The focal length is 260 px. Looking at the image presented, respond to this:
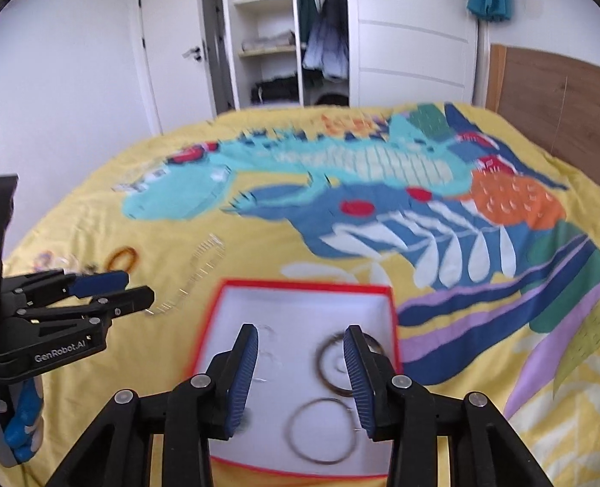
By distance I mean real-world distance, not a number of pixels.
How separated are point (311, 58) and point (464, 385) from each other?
1578mm

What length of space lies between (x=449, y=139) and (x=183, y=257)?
2.540 ft

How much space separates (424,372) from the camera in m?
0.231

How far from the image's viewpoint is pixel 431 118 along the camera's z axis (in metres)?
0.793

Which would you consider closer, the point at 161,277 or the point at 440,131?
the point at 161,277

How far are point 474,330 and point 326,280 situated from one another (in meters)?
0.199

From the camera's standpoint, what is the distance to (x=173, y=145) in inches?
36.13

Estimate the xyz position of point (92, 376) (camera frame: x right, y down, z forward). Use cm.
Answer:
(-28.4, 17.2, 23.8)

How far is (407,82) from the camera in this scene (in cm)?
117.6

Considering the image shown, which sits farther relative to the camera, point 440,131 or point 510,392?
point 440,131

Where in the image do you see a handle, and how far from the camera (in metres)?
(192, 53), 1.373 metres

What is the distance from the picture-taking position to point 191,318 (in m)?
0.312

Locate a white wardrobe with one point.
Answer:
(414,38)

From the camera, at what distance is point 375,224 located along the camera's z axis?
0.403 meters

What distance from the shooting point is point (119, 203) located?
1.918ft

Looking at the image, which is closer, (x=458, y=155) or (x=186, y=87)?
(x=458, y=155)

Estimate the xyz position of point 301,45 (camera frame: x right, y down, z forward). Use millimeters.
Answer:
(9, -1149, 1202)

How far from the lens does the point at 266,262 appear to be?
37.5 cm

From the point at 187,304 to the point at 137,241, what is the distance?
21.7 centimetres
